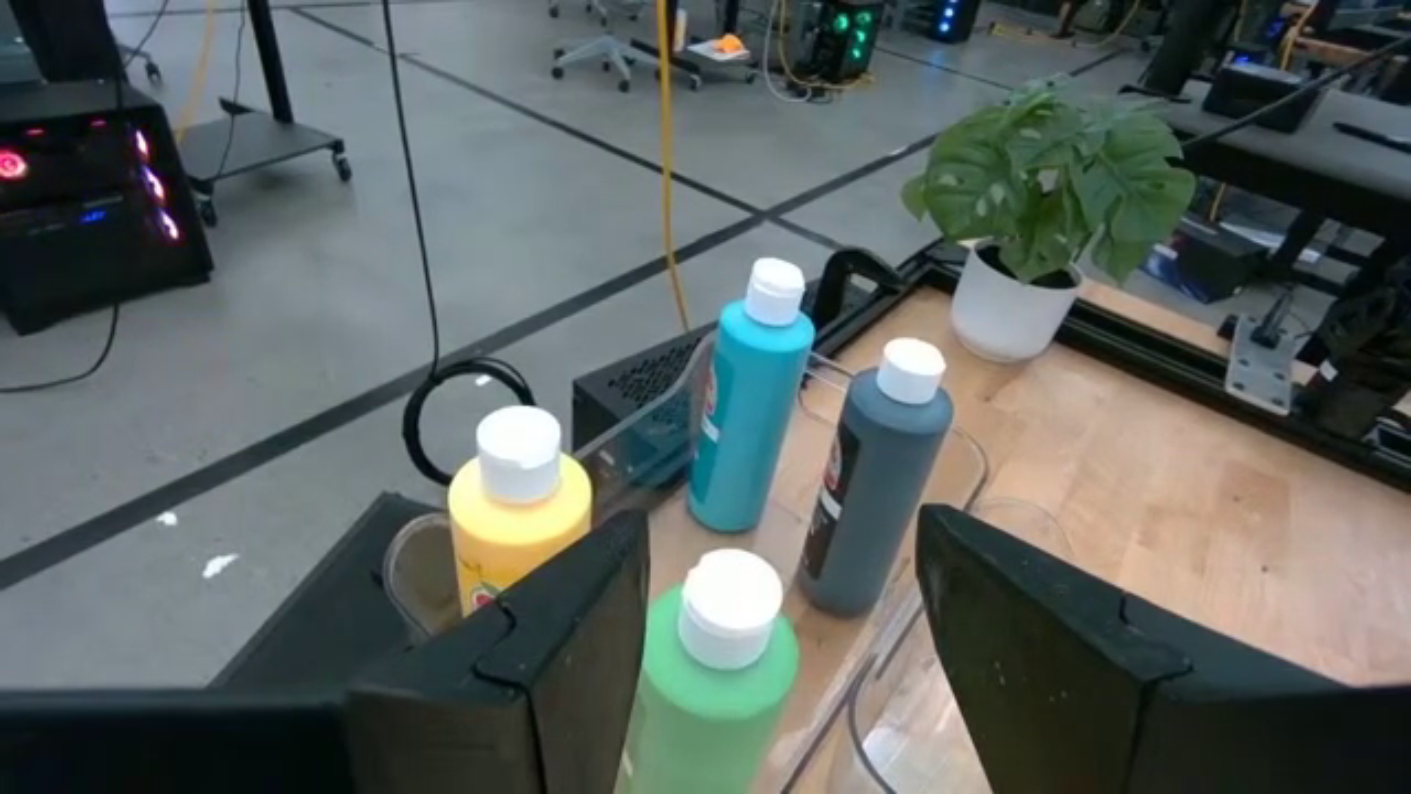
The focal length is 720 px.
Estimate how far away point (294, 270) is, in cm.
213.7
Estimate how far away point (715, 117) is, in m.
3.753
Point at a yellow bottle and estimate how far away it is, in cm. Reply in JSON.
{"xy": [521, 488], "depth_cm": 23.7}
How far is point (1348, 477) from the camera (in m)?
0.577
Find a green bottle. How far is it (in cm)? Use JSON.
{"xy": [722, 642], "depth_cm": 19.7}
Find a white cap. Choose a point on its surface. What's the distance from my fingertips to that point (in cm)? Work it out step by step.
Where the fingertips would meet: at (777, 528), depth ≈ 11.0 cm
White cap: at (733, 594), depth ≈ 19.8 cm
Ahead = object depth - fingertip depth = 19.8 - 11.0 = 8.8 cm
Right of the fingertips ≈ -0.4 cm
Down from the fingertips ≈ 3.4 cm
Straight-line distance = √(ahead² + right² + down²) = √(8.8² + (-0.4)² + 3.4²) = 9.4 cm
